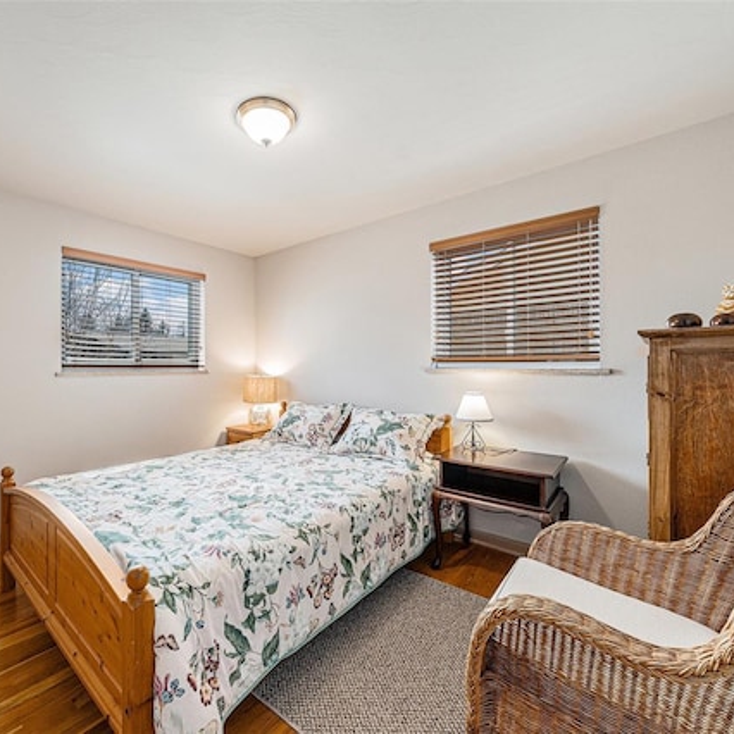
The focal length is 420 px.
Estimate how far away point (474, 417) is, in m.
2.734
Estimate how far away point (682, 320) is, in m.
1.622
